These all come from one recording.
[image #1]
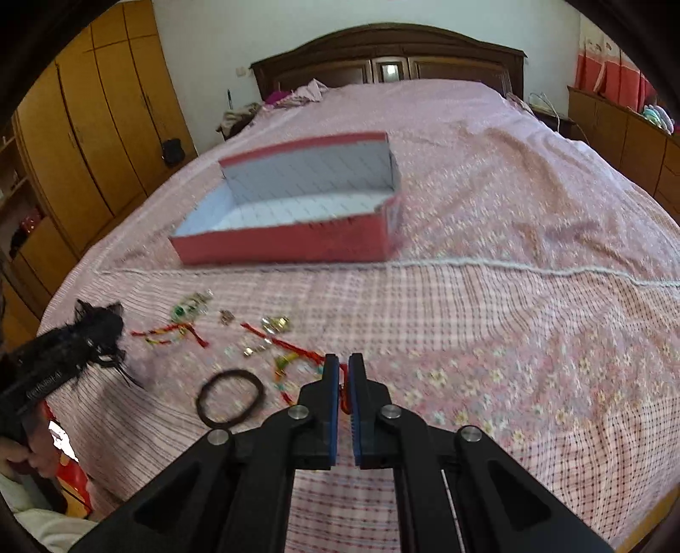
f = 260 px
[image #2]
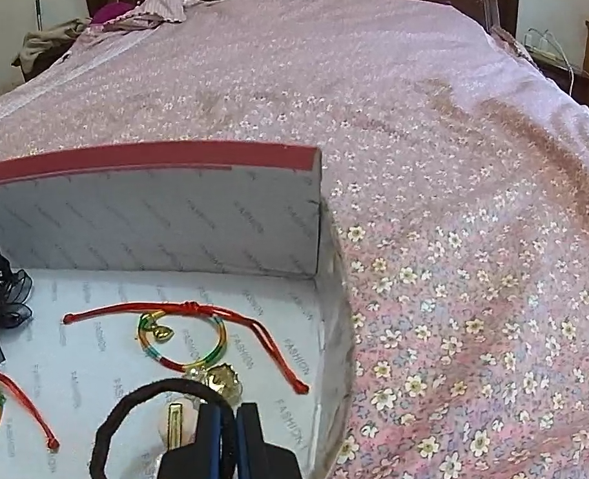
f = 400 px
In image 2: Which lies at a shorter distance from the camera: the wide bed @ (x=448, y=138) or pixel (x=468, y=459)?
Pixel (x=468, y=459).

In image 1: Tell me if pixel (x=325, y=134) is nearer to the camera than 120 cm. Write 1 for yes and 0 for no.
1

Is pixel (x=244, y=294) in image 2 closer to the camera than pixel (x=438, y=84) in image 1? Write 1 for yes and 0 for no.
1

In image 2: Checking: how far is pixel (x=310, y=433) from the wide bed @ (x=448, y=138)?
36.8 cm.

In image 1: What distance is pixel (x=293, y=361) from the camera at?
19.0 cm.

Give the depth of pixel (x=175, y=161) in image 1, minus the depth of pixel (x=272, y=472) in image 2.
169.5 cm.

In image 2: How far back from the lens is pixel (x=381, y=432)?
15.2 cm.

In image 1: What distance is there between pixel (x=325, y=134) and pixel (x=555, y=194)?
62.7 cm.

